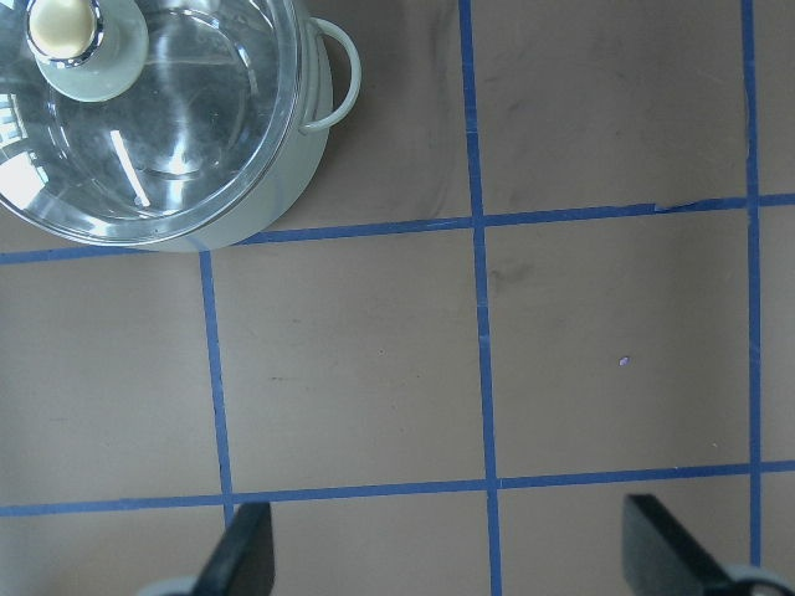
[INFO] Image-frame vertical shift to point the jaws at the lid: up
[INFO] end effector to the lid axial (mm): 289
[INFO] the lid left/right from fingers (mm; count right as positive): -217
